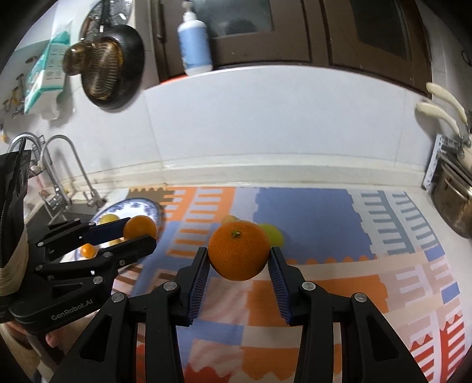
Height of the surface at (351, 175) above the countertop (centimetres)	1.9
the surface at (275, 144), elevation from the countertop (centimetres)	7.9
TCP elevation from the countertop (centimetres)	10.1
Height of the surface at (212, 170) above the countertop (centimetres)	3.0
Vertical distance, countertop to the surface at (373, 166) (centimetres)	4.3
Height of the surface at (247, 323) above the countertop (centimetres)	0.0
